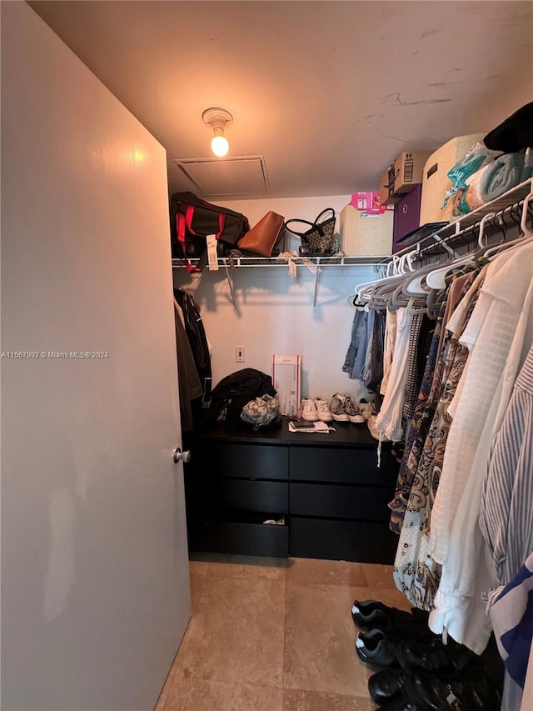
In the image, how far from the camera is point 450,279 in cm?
94

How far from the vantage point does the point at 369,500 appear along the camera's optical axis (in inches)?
66.7

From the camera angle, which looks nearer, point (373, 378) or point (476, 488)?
point (476, 488)

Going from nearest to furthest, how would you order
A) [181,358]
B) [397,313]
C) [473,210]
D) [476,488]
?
[476,488] < [473,210] < [397,313] < [181,358]

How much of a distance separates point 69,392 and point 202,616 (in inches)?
57.0

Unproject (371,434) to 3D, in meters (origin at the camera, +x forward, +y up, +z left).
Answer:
(1.74, -0.47, -0.63)

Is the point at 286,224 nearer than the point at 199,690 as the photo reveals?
No

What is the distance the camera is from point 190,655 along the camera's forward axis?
128 centimetres

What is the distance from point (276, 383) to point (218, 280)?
2.91 feet

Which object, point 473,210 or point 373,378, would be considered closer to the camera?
point 473,210

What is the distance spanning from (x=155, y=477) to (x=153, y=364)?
409mm

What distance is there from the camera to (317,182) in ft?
5.98

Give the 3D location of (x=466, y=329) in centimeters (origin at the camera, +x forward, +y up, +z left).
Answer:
(70, 6, -48)

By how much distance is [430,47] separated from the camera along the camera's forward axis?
0.90m

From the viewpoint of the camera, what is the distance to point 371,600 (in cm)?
145

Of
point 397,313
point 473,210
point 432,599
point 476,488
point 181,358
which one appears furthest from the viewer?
point 181,358

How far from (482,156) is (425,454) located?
44.0 inches

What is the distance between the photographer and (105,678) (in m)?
0.81

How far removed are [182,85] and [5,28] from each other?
69cm

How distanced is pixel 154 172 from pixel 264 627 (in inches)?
79.4

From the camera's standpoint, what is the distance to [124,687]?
2.95 feet

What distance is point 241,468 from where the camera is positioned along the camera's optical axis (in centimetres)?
175

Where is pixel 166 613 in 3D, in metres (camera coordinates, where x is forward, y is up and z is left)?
(1.17, -1.04, 0.40)
